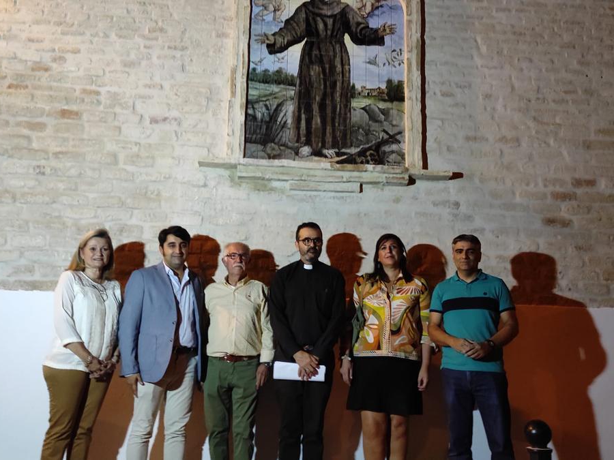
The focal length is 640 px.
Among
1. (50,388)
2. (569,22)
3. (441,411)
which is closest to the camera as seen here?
(50,388)

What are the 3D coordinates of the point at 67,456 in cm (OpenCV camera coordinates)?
(-137, 130, 368)

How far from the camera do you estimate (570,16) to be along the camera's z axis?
5539 millimetres

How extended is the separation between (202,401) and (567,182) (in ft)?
11.0

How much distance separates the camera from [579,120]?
5.32 m

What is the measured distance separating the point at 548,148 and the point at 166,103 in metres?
3.15

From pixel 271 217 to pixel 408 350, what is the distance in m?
1.66

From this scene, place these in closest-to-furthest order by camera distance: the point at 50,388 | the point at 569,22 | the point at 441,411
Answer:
the point at 50,388 → the point at 441,411 → the point at 569,22

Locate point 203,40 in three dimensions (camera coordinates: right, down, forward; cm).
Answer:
(-84, -155, 521)

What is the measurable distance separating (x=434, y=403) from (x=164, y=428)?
6.36 feet

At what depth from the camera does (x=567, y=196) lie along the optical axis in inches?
203

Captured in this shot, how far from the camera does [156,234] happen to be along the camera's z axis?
4.80 meters

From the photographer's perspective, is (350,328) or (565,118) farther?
(565,118)

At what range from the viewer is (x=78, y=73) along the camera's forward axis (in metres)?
5.05

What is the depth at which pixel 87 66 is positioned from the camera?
5.07 metres

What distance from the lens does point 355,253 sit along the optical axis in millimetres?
4886

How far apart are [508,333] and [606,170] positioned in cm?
229

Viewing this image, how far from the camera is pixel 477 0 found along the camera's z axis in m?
5.49

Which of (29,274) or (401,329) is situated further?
(29,274)

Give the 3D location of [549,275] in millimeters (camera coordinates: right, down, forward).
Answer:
(1930, 364, 5003)

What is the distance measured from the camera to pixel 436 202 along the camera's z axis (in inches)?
198

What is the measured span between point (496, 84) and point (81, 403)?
158 inches

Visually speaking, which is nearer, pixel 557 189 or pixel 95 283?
pixel 95 283
